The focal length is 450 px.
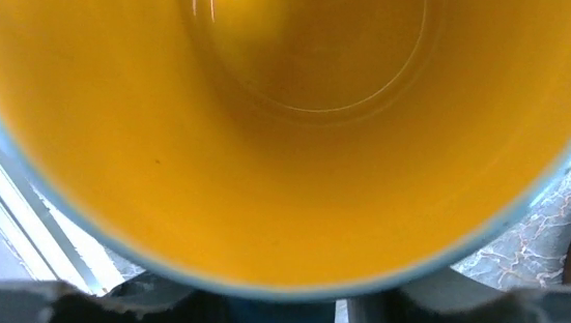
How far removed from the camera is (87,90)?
0.231ft

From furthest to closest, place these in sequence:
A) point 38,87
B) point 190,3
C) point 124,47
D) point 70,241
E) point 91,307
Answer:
point 70,241
point 190,3
point 124,47
point 38,87
point 91,307

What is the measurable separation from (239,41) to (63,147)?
105 millimetres

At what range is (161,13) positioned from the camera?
0.367 feet

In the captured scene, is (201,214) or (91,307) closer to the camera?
(91,307)

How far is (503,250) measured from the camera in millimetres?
187

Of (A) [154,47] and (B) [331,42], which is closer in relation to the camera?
(A) [154,47]

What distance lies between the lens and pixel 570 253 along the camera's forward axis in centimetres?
18.3

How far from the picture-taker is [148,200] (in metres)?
0.07

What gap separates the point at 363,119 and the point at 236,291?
0.10 m

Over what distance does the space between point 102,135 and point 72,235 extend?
0.17 meters

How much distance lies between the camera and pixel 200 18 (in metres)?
0.15

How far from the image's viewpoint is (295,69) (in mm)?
159

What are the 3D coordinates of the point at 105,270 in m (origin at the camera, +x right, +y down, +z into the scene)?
(-0.082, 0.050, 0.211)

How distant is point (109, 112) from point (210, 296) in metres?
0.03

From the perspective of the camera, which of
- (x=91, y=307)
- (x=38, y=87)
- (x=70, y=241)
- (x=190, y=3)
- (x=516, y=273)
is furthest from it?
(x=70, y=241)

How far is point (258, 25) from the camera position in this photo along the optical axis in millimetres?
156

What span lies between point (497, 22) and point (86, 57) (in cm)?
7.6

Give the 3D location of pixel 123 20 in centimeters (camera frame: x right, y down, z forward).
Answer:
(-3.2, -2.8, 8.9)

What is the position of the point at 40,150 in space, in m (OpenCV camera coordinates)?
(-0.030, -0.001, 0.056)

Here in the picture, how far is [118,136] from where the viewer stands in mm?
71

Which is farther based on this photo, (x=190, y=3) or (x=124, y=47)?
(x=190, y=3)

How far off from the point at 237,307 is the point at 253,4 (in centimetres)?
11.0
